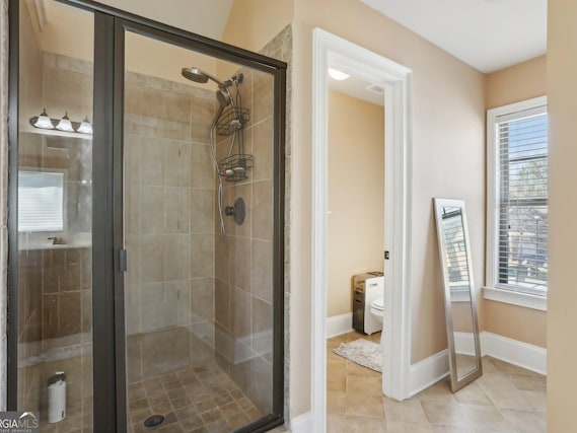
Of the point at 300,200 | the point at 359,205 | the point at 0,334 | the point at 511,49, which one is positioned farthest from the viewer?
the point at 359,205

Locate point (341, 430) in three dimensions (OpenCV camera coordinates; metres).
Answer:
(0.32, 1.29, 1.76)

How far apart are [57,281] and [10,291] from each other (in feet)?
1.24

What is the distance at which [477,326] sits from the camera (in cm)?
252

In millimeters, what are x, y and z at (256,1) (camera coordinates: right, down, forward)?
(-208, -1408, 1927)

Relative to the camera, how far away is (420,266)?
2.19 meters

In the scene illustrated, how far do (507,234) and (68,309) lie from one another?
3.37 m

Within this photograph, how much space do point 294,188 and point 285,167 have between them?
0.46 ft

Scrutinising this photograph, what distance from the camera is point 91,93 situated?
131cm

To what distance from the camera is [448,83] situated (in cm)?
240

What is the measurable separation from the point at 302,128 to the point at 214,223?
842 mm

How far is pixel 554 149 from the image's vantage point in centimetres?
73

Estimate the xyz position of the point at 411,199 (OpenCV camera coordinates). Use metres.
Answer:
(0.89, -0.12, 2.07)

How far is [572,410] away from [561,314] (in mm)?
228

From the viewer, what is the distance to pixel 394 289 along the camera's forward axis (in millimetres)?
2091

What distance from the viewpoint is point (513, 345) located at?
2581 mm

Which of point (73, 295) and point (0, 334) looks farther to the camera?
point (73, 295)

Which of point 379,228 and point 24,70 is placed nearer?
point 24,70

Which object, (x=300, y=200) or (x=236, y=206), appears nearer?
(x=300, y=200)

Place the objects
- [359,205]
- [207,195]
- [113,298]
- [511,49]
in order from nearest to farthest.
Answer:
1. [113,298]
2. [207,195]
3. [511,49]
4. [359,205]

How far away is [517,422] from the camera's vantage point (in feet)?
5.93

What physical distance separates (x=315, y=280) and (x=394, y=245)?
780mm

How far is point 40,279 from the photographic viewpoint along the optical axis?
1.38 meters
